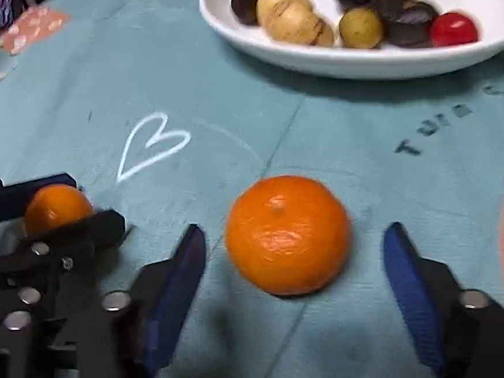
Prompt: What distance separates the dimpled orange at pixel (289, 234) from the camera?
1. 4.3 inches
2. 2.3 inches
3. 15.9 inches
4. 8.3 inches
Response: 1

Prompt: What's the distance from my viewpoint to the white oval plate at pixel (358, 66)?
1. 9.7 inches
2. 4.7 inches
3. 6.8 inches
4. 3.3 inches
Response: 3

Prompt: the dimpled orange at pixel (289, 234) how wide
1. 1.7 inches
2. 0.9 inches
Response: 1

